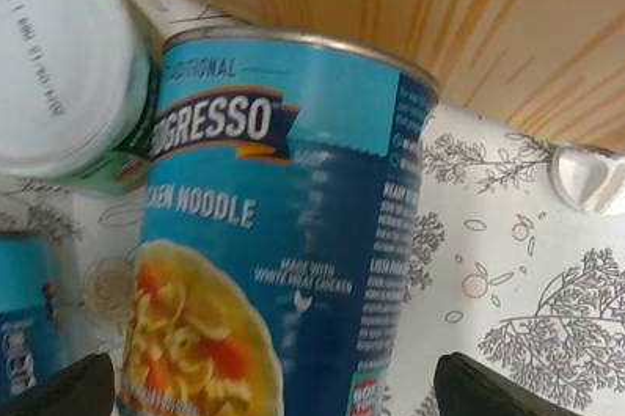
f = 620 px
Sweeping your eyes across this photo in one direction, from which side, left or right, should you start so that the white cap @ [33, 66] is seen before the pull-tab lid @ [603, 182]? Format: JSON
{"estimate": "left"}
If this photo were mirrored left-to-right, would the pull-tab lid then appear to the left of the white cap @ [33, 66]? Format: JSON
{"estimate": "yes"}
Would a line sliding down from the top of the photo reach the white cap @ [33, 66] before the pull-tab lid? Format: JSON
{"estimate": "yes"}
